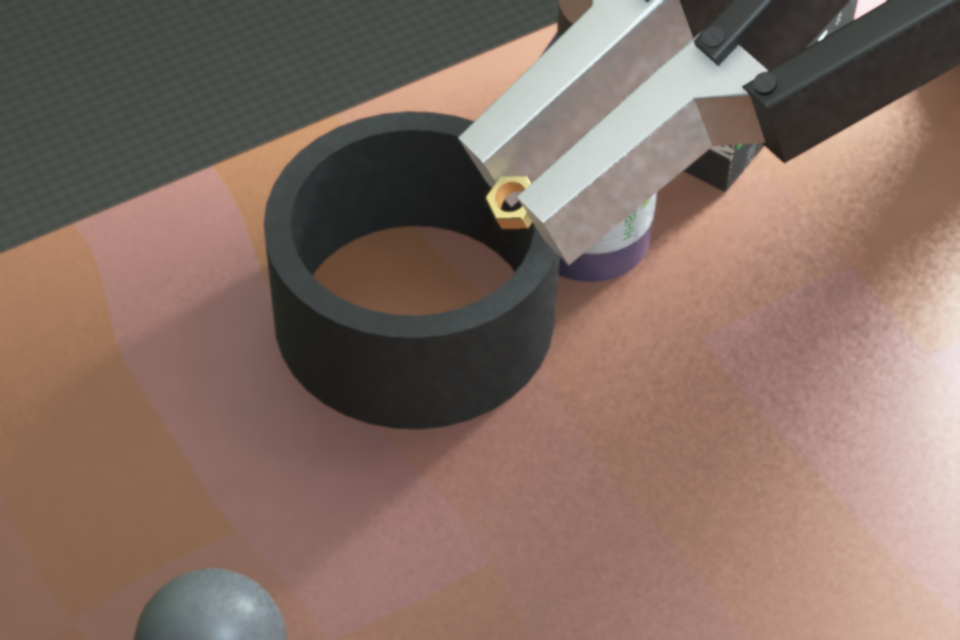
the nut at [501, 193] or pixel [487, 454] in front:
the nut at [501, 193]
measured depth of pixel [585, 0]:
58.7cm
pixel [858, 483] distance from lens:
61.2cm
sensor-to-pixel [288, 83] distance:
171.0cm
